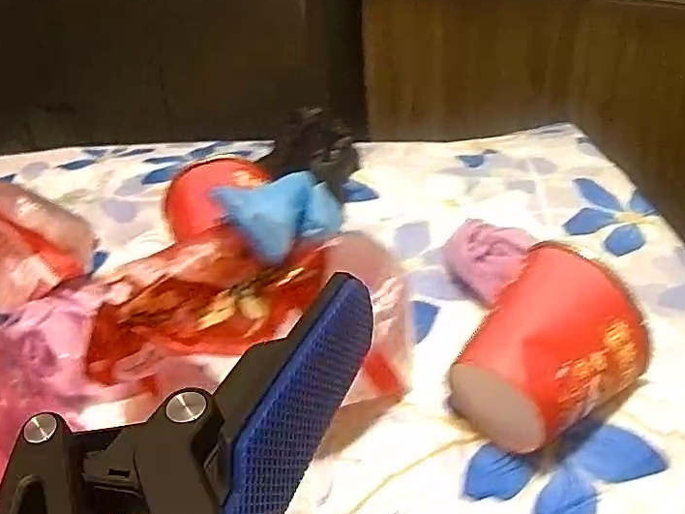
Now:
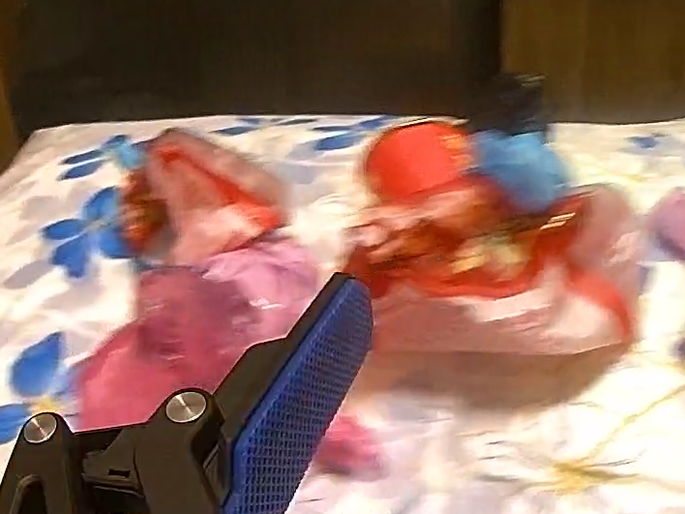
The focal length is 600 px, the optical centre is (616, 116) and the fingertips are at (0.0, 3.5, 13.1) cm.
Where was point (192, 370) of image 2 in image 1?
out of view
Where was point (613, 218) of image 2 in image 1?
[371, 265]
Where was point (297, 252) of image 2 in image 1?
[94, 299]
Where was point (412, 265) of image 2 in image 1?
[157, 322]
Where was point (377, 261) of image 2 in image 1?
[122, 320]
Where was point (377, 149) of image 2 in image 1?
[172, 189]
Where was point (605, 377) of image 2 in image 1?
[369, 430]
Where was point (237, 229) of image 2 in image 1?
[41, 278]
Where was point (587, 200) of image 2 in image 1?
[328, 251]
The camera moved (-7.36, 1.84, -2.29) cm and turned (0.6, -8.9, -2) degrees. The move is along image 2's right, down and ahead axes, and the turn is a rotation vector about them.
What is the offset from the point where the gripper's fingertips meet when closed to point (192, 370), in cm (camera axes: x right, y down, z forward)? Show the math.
In image 1: out of view, so can't triangulate
Estimated depth ≈ 14.1 cm
Right of the camera ≈ -13.4 cm
Down from the camera ≈ 8.0 cm
Offset = (right, down, depth) - fingertips = (-13.4, 8.0, 14.1) - (0.0, 3.5, 13.1) = (-13.4, 4.5, 1.0) cm
Between the fingers? no
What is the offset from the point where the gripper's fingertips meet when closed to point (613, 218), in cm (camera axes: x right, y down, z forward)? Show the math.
In image 1: (371, 265)
Lens distortion: too large to triangulate
Estimated depth ≈ 27.7 cm
Right of the camera = (x - centre x) * depth / focal length = (613 - 616) * 27.7 / 600 = -0.1 cm
Down from the camera = (y - centre y) * depth / focal length = (218 - 116) * 27.7 / 600 = 4.7 cm
Offset = (right, down, depth) - fingertips = (-0.1, 4.7, 27.7) - (0.0, 3.5, 13.1) = (-0.1, 1.2, 14.6) cm
Between the fingers? no
